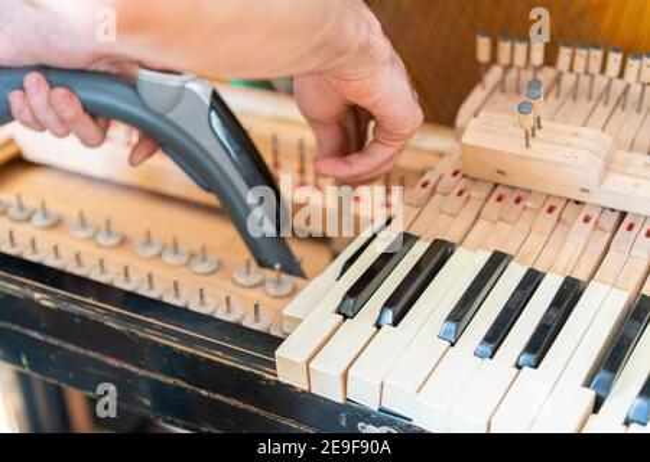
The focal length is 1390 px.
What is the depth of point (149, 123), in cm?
107.2
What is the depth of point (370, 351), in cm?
93.4
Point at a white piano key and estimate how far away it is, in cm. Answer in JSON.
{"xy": [462, 358], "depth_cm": 92.8}
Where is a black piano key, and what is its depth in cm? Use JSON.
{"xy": [474, 296], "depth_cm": 96.9}
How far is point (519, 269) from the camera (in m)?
0.995
